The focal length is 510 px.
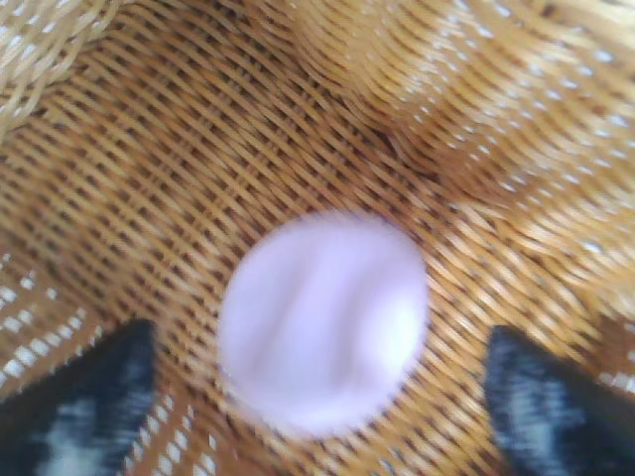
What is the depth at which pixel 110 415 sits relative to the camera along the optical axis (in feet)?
0.32

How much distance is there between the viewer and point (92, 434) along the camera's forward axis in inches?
3.54

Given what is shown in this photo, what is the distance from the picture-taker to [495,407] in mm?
114

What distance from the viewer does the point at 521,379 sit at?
10.2 centimetres

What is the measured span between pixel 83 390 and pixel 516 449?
8.4 centimetres

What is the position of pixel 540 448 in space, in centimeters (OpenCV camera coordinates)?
(4.1, 4.1, 9.6)

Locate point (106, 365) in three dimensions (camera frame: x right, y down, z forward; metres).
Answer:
(-0.040, 0.026, 0.095)

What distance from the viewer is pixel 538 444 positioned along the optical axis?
0.315 feet

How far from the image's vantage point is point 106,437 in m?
0.10

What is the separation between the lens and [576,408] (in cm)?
8.5

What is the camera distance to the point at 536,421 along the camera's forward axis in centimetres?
9.7

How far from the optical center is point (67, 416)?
8.1 centimetres

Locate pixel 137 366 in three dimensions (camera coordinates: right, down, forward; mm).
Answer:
(-39, 29, 108)
